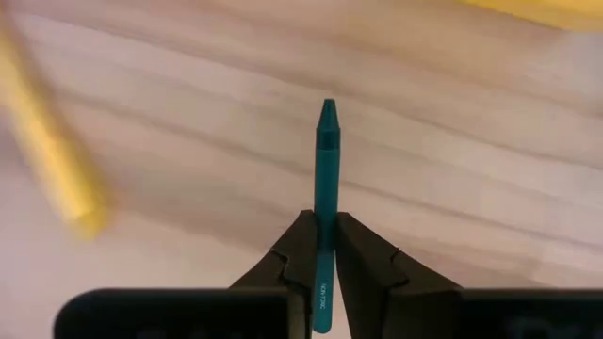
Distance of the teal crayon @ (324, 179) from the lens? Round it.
10 centimetres
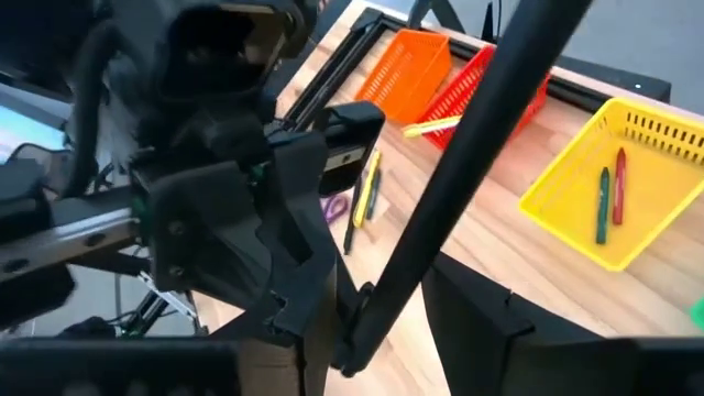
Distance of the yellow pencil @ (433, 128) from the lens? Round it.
50 centimetres
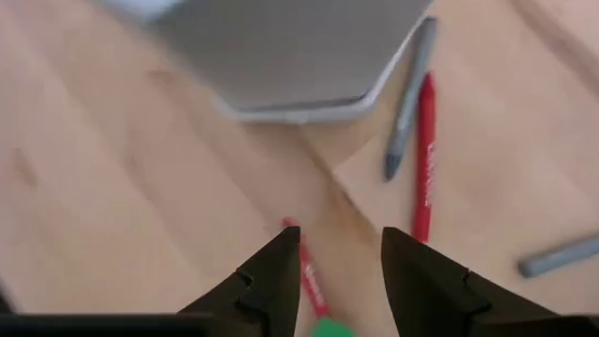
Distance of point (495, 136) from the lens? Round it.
17 centimetres
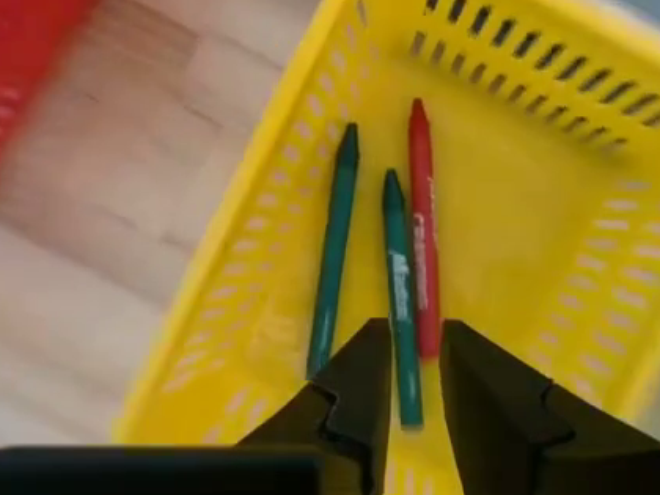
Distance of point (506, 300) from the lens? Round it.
17 centimetres
